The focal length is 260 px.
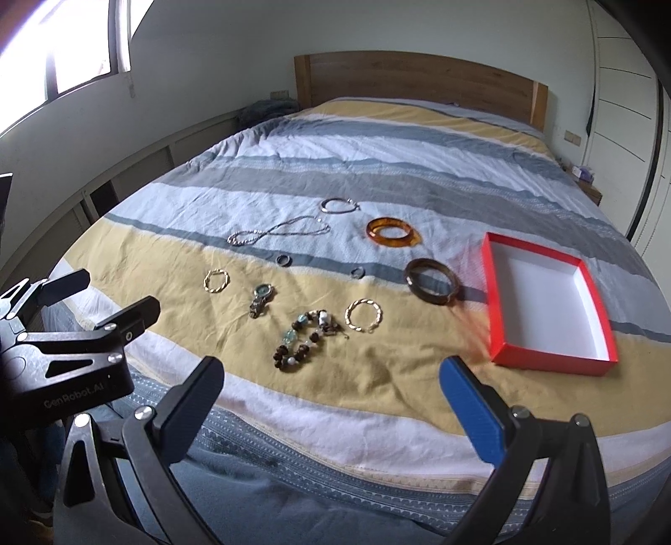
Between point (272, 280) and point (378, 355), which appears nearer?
point (378, 355)

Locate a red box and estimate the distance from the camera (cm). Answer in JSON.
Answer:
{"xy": [499, 302], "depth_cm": 24.1}

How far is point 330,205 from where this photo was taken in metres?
0.475

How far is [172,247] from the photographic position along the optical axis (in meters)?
0.395

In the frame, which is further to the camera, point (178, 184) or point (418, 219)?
point (178, 184)

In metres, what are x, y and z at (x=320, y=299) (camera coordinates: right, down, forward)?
(-0.014, 0.021, 0.304)

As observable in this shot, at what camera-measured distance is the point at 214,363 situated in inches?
3.88

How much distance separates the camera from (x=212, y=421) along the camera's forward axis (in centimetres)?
17.6

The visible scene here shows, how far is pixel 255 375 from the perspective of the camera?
23.7 centimetres

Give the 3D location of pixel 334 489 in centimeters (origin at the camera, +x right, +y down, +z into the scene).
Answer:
(0.1, 15.5, 14.7)

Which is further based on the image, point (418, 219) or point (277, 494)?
point (418, 219)

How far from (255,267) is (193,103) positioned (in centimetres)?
164.9

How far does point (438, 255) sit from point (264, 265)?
0.828 feet

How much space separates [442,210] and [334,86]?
1.661 meters

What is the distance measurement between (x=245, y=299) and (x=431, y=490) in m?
0.292

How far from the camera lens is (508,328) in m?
0.263

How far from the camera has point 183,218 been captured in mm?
475

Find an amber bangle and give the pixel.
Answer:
[392,233]

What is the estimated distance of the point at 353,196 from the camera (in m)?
0.496

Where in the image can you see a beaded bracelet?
[304, 338]
